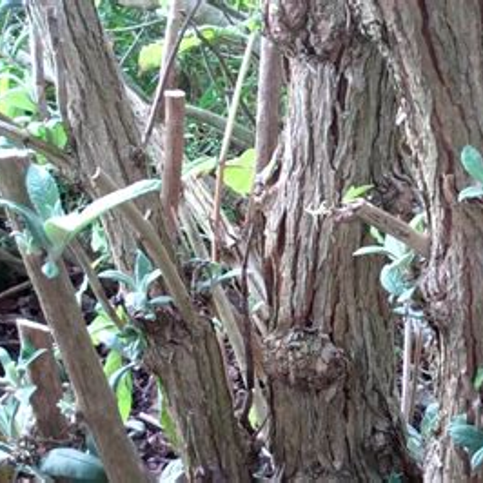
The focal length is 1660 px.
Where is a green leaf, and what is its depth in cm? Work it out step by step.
Location: (93, 213)
Endpoints: (48, 236), (158, 180)
Size in pixels = sqrt((158 - 48)^2 + (236 - 180)^2) = 123 px
Real size: about 7.5 cm
Distance = focal length * real size / size in pixels = 1660 * 7.5 / 123 = 101.2 cm
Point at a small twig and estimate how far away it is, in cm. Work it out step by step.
Location: (226, 146)
Endpoints: (211, 258), (253, 33)
Size in pixels = sqrt((253 - 211)^2 + (258 - 33)^2) = 229 px
Real size: about 17.5 cm
Distance = focal length * real size / size in pixels = 1660 * 17.5 / 229 = 126.9 cm
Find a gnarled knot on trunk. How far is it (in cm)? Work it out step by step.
Location: (304, 358)
Endpoints: (266, 351), (345, 369)
Size in pixels = sqrt((345 - 266)^2 + (369 - 351)^2) = 81 px
Real size: about 6.2 cm
Distance = focal length * real size / size in pixels = 1660 * 6.2 / 81 = 127.1 cm
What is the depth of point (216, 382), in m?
1.219
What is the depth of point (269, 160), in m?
1.308
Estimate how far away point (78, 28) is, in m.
1.177
